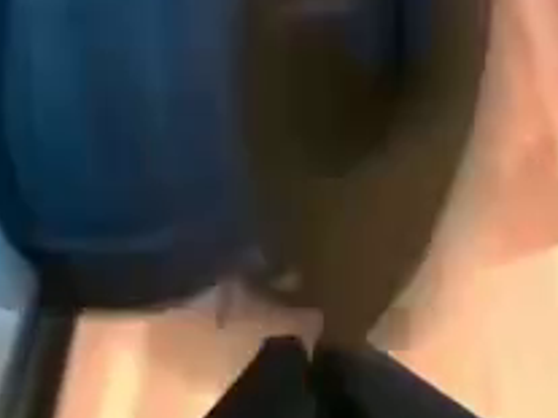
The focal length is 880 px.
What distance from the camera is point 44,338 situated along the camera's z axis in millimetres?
466

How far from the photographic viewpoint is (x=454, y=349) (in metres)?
0.338

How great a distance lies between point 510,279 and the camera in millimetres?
343

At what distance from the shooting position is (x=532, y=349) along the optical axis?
1.049 feet

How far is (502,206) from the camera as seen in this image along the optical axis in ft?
1.200

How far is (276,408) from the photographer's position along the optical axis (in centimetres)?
8.3

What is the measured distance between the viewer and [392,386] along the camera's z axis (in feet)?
0.292
